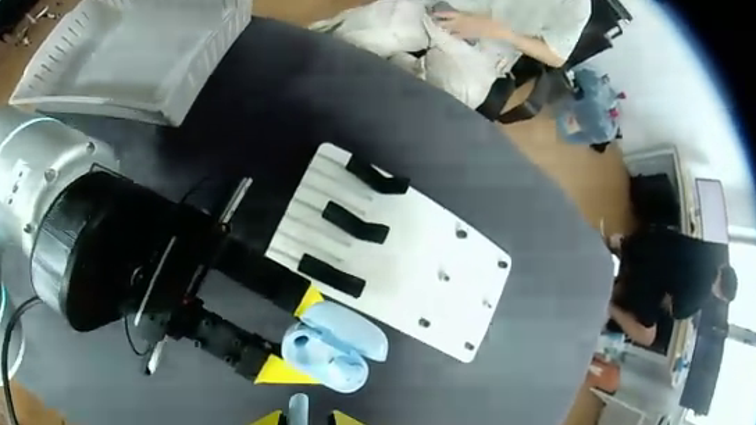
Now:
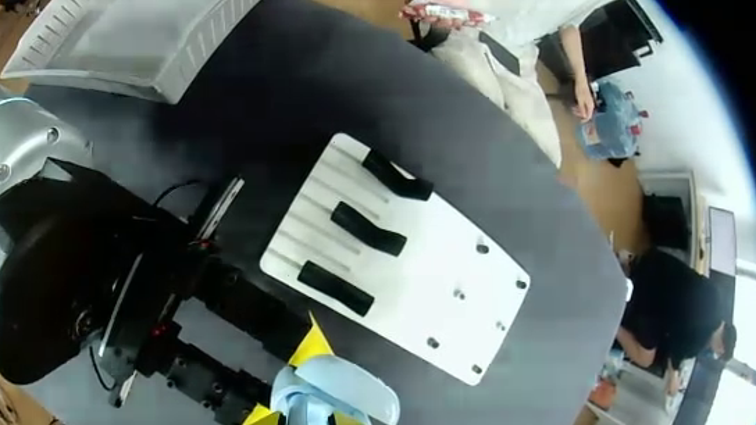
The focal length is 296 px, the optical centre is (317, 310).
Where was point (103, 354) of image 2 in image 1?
[138, 322]
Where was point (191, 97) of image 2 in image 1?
[190, 120]
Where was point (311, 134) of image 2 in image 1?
[300, 145]
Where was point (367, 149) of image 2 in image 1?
[349, 154]
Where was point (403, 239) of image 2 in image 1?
[386, 228]
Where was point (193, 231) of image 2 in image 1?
[214, 218]
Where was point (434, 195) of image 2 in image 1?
[411, 189]
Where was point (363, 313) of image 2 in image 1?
[357, 295]
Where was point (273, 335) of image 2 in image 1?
[282, 294]
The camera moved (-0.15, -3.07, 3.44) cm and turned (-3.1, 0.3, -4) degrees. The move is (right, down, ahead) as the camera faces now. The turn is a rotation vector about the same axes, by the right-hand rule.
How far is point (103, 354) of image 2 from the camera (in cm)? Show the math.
In image 1: (138, 322)
Lens distortion: too large to triangulate
Depth ~ 11.1 cm
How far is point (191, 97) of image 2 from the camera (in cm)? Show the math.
In image 1: (190, 120)
Lens distortion: too large to triangulate
Depth ~ 23.2 cm
